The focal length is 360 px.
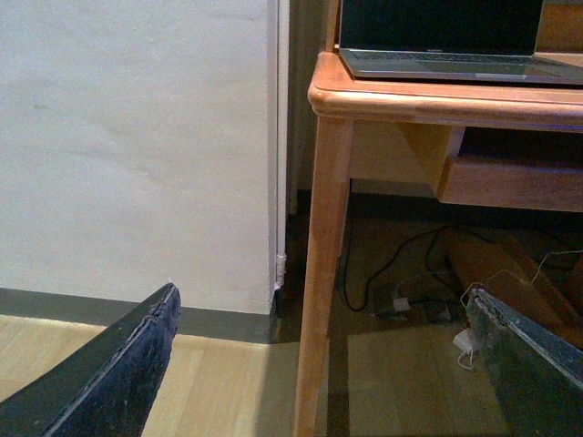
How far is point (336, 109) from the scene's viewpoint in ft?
1.122

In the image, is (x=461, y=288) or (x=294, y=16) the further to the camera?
(x=461, y=288)

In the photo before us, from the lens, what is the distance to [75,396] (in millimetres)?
61

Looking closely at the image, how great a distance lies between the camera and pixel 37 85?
2.202ft

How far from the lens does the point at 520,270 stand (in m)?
1.178

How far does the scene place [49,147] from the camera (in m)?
0.737

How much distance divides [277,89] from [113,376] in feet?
2.296

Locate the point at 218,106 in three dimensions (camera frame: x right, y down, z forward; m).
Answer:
(-0.134, -0.217, 0.669)

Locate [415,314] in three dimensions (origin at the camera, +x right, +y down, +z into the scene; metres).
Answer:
(0.385, 0.281, 1.118)

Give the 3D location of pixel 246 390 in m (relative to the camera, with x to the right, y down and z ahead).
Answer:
(-0.109, 0.408, 0.886)

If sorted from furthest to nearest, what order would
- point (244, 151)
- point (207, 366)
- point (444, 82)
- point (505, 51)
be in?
point (207, 366) > point (244, 151) > point (505, 51) > point (444, 82)

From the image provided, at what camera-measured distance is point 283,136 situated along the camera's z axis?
761 mm

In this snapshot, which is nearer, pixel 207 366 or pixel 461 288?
pixel 207 366

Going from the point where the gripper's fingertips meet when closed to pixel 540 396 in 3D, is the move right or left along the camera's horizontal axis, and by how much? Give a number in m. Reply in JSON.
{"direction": "right", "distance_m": 0.044}

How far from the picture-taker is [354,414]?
33.06 inches

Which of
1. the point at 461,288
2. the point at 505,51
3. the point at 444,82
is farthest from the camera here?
the point at 461,288

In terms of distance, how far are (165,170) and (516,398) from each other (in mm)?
748

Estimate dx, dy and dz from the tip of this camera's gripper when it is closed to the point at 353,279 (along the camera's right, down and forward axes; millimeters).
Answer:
(207, 169, 1150)

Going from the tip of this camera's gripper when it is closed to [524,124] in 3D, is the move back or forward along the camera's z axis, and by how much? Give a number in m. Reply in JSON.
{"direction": "forward", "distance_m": 0.231}

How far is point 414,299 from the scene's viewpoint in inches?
46.12

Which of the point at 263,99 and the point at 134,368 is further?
the point at 263,99

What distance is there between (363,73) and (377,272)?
990mm

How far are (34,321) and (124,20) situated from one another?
2.934 feet

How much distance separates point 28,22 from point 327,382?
964mm

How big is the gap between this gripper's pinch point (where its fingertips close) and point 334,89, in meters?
0.282

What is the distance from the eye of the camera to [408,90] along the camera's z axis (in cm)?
34.9

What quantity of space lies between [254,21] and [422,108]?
39.0 centimetres
